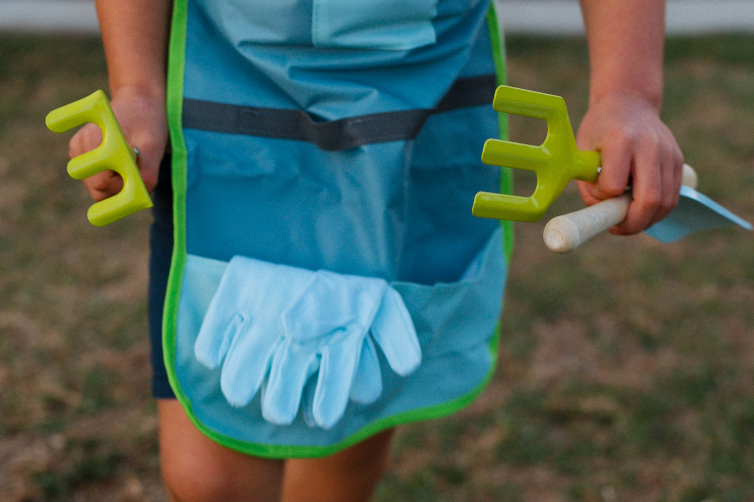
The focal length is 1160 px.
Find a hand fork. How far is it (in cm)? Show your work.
Location: (533, 157)
Edges: (518, 219), (551, 94)
Span in the image = √((551 − 518)² + (219 − 94)²) = 129 px
Actual span ≈ 7.3 cm
Depth = focal length × actual span / span in the image = 1160 × 7.3 / 129 = 65.6 cm
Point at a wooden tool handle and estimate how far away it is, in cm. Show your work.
Location: (595, 219)
Edges: (545, 243), (696, 173)
Span in the image = √((696 − 545)² + (243 − 173)²) = 166 px
Actual span ≈ 9.2 cm
Depth = focal length × actual span / span in the image = 1160 × 9.2 / 166 = 64.3 cm
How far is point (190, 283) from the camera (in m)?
0.76
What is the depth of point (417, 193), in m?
0.80
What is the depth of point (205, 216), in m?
0.77
